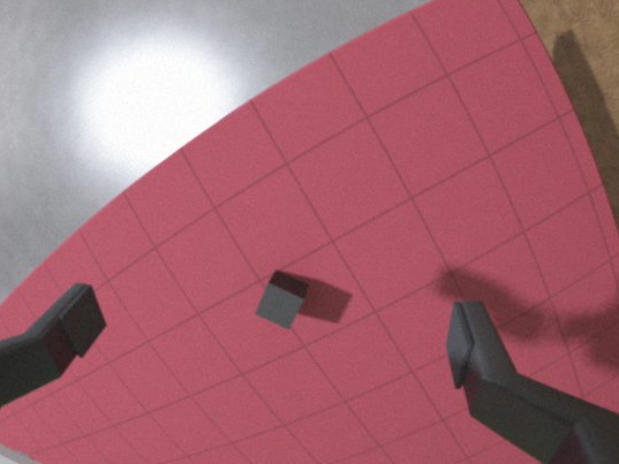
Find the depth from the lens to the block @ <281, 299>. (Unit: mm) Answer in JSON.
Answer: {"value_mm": 192}
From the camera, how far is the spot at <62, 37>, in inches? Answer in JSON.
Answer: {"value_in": 32.2}
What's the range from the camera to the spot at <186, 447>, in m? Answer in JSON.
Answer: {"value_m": 0.254}
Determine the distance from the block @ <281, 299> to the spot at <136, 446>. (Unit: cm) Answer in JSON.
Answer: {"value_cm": 20.0}
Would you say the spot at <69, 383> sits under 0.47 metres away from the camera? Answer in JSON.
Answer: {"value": true}
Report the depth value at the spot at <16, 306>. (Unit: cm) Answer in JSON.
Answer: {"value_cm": 24.8}
